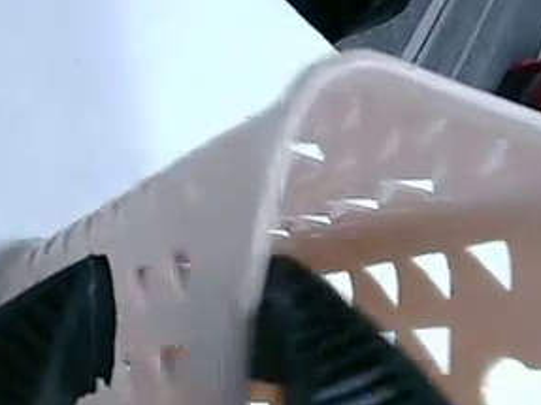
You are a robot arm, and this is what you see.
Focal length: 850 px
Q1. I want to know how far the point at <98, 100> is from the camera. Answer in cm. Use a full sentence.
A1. The scene depth at the point at <98, 100> is 29.8 centimeters.

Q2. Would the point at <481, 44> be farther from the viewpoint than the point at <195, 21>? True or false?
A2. true

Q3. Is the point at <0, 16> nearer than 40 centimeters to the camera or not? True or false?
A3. true

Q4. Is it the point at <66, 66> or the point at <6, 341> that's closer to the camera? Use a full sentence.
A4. Comparing the point at <66, 66> and the point at <6, 341>, the smaller distance from the camera belongs to the point at <6, 341>.

